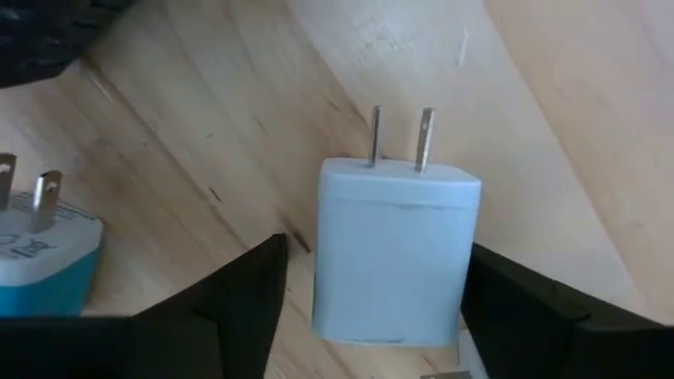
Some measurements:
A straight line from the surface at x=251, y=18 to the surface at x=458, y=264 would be 79 mm long.
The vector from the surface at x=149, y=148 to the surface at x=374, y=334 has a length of 78 mm.
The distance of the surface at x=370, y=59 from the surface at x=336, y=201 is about 42 mm.
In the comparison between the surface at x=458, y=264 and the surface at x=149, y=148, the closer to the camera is the surface at x=458, y=264.
